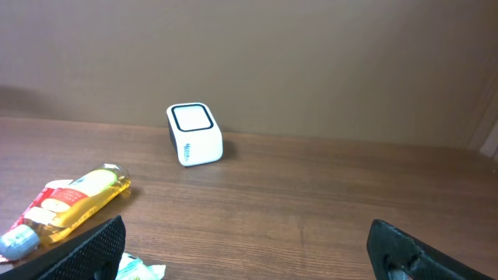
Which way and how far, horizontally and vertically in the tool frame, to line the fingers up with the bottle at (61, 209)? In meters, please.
left by 0.227, down by 0.133
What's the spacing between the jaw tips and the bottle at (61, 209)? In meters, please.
0.311
